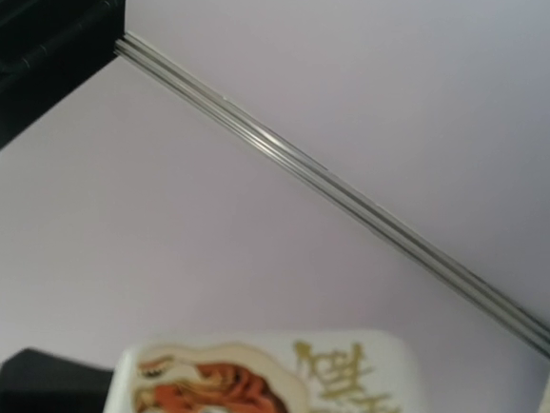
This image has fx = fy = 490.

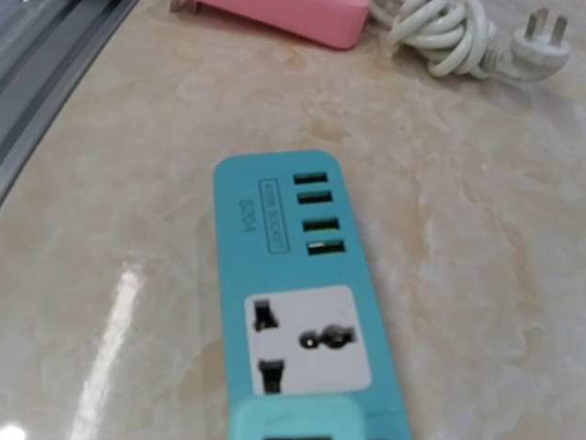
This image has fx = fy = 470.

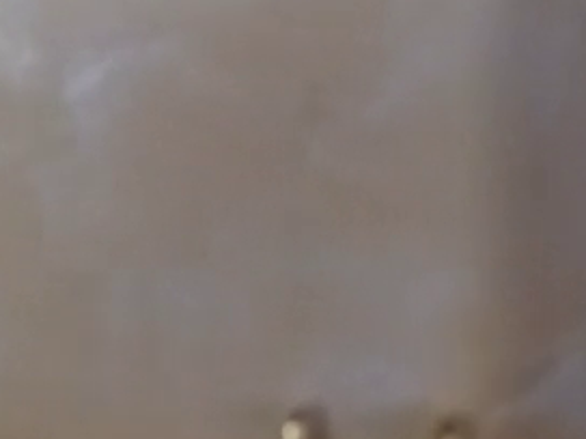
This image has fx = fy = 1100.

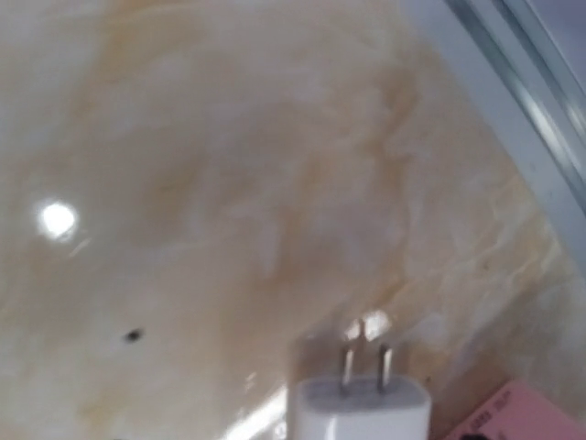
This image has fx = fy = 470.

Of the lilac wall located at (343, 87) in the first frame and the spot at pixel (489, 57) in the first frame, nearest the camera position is the spot at pixel (489, 57) in the first frame.
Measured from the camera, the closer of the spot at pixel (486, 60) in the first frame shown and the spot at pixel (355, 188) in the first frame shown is the spot at pixel (486, 60) in the first frame shown.
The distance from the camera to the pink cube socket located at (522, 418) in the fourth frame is fifteen centimetres.
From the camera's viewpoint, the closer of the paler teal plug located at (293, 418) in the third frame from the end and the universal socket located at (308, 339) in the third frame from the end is the paler teal plug.
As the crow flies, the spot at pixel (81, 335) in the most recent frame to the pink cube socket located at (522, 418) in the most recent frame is sixteen centimetres.
